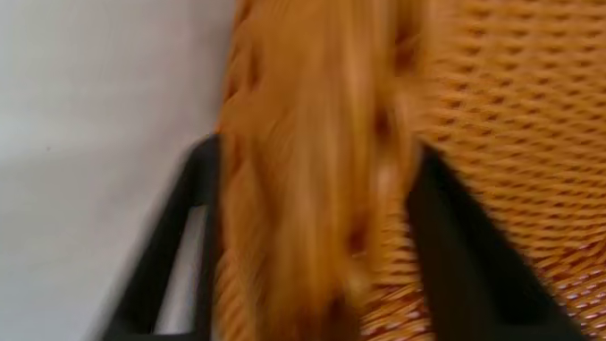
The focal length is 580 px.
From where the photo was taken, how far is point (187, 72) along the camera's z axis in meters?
0.147

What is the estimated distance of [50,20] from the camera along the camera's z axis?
123 mm

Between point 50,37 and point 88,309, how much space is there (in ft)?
0.244

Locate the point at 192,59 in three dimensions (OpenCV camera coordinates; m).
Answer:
(-0.029, -0.028, 0.147)

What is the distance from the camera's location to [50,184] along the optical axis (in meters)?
0.136

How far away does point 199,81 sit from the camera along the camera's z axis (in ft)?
0.493

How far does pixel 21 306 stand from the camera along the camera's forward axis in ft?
0.466

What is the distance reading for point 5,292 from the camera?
13.8 cm

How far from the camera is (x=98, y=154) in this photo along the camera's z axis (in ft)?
0.461

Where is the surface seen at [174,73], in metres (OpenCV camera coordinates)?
(-0.033, -0.024, 0.145)

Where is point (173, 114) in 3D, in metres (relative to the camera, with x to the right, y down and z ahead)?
(-0.034, -0.015, 0.149)

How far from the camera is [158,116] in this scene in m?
0.147

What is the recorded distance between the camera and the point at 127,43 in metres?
0.136
